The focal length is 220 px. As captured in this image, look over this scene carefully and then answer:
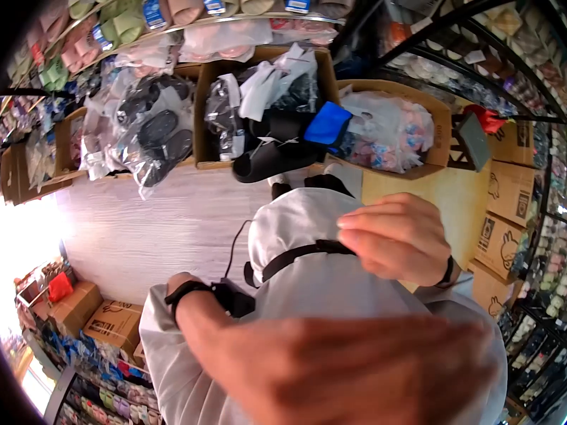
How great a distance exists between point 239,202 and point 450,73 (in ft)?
4.995

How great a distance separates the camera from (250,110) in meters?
0.531

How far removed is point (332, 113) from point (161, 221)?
5.071ft

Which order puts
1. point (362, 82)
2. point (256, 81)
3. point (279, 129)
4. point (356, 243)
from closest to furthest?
point (356, 243), point (256, 81), point (279, 129), point (362, 82)

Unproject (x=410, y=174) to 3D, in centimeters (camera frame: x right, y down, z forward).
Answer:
(76.5, -23.9, 114.6)

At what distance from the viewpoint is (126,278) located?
5.199ft

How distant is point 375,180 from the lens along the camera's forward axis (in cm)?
161.7

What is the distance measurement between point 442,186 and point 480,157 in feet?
2.587

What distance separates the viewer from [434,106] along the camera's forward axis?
0.932 metres

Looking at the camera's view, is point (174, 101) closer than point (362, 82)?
Yes

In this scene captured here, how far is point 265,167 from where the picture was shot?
61.5cm

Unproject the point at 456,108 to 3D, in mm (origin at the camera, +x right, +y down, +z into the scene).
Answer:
(1499, -946, 1299)

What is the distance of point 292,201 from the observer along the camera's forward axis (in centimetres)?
55.0

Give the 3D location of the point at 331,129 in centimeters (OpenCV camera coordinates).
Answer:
(14.4, -25.6, 62.1)

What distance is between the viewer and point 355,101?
2.946ft

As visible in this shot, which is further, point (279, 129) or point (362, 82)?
point (362, 82)

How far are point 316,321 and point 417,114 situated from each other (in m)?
1.382

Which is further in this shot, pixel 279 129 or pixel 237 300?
pixel 279 129

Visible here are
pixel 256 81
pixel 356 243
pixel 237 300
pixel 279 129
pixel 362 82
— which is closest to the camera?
pixel 356 243

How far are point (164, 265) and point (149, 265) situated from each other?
0.546 feet

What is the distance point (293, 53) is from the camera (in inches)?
19.96

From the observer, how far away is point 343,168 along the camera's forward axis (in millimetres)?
1493

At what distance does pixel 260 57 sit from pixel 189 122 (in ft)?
1.174
